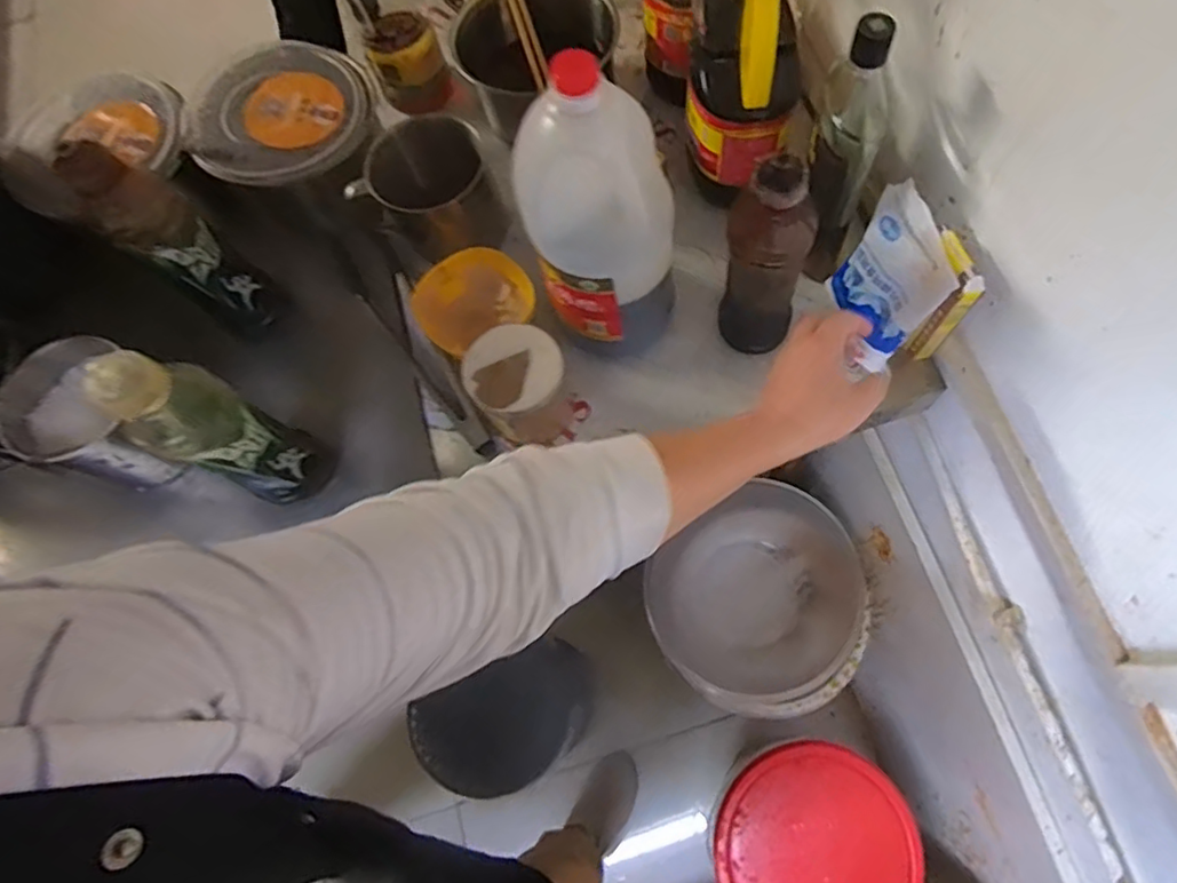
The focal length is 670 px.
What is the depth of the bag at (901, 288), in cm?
59.5
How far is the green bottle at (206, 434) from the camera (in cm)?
51.6
